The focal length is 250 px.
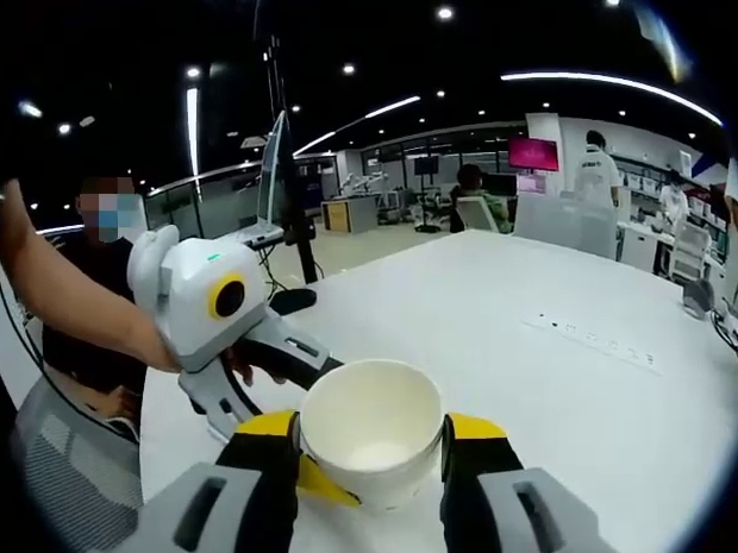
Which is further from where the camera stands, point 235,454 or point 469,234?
point 469,234

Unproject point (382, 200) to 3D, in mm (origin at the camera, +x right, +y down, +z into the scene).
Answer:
(295, -1657, 5271)

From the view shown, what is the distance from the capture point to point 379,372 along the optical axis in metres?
0.13

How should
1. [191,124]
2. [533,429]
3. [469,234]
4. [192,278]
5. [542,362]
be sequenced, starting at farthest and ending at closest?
[191,124] → [469,234] → [542,362] → [533,429] → [192,278]

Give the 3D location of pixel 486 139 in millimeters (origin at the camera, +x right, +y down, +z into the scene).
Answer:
(2487, -2991, 4381)

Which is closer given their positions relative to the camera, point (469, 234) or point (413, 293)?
point (413, 293)

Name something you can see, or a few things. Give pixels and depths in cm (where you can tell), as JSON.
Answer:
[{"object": "long white table", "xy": [582, 381]}, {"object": "flush power strip", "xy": [594, 339]}, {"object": "stand", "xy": [301, 226], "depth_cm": 60.8}]

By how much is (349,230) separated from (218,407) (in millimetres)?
5008

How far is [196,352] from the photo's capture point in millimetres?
114

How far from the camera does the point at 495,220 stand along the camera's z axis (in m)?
1.77

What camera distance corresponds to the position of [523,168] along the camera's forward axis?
2256mm

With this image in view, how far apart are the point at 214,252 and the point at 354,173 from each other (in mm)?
5960

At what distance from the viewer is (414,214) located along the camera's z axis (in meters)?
5.17

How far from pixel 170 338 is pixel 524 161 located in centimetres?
306.2

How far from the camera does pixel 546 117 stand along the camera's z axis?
3.16 m

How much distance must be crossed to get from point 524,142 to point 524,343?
9.311 ft

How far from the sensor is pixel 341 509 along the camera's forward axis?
0.13 meters

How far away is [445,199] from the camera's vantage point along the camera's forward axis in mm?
4825
